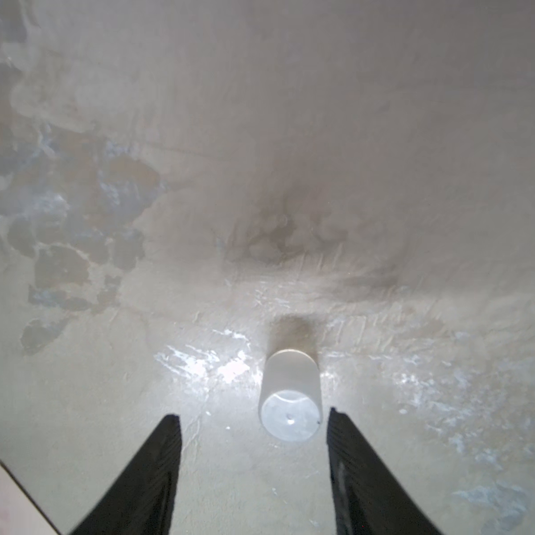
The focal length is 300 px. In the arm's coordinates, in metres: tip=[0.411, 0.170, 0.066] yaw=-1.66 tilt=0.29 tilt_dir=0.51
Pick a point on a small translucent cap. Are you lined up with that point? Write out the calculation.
Small translucent cap: pixel (290, 398)
Going straight down, the gripper lands at: (262, 386)
Offset right in the picture ≈ 0.011 m
Offset up in the picture ≈ 0.000 m
Picture right, in the arm's axes = (cos(yaw), sin(yaw)) = (cos(-1.66), sin(-1.66)) = (-0.089, -0.996)
Picture up, in the arm's axes = (-sin(yaw), cos(yaw)) = (0.996, -0.089)
Move = offset right * picture right + offset up * picture up = 0.011 * (-0.089, -0.996) + 0.000 * (0.996, -0.089) = (-0.001, -0.011) m
Target = tip + move = (0.411, 0.170) + (-0.001, -0.011) = (0.410, 0.159) m
Distance to move = sqrt((-0.001)^2 + (-0.011)^2) = 0.011 m
Lined up (within 0.02 m)? 0.011 < 0.02, so yes
